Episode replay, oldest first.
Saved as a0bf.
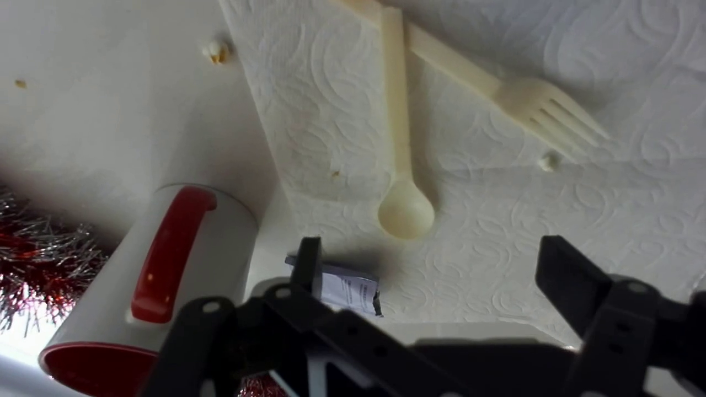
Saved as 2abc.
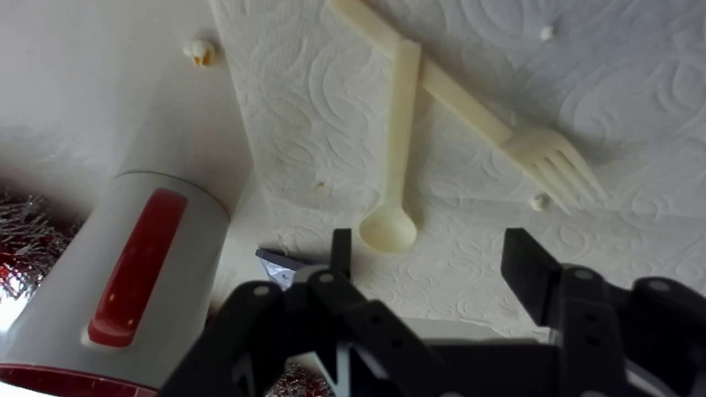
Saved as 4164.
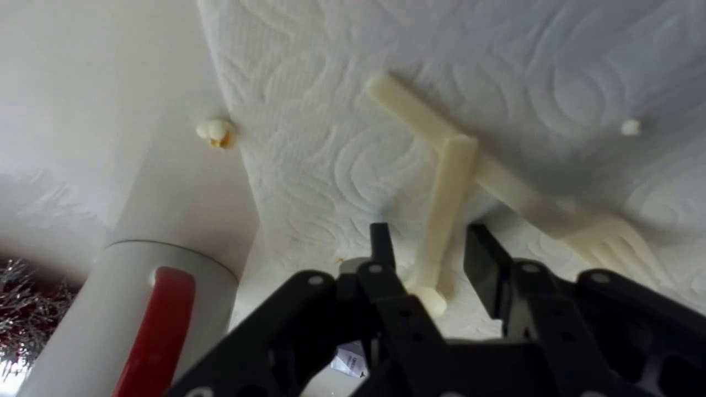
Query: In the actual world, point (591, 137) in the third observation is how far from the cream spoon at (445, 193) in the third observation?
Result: About 4.8 cm
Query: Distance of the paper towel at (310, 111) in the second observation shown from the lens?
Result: About 18.3 cm
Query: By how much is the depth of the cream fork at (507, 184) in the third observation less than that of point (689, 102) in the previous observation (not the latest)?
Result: 2.5 cm
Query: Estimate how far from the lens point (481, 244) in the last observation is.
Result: About 14.7 cm
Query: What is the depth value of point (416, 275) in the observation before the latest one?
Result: About 29.8 cm
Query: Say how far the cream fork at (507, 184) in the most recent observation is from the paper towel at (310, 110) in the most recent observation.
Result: About 7.1 cm
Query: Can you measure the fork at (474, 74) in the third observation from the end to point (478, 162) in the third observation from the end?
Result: About 5.6 cm
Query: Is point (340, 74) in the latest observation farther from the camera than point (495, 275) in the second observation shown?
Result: No
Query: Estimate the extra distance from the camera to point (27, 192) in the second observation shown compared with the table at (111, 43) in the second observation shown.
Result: About 9.5 cm
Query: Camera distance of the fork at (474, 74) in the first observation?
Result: About 18.5 cm
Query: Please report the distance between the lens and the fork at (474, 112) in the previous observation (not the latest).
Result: About 16.8 cm
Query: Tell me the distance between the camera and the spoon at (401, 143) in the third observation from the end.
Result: About 21.4 cm
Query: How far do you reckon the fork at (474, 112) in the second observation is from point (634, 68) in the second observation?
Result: About 6.1 cm
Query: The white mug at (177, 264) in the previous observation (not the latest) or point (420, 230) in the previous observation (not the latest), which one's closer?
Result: The white mug at (177, 264) in the previous observation (not the latest)
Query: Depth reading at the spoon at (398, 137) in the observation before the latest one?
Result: About 18.5 cm
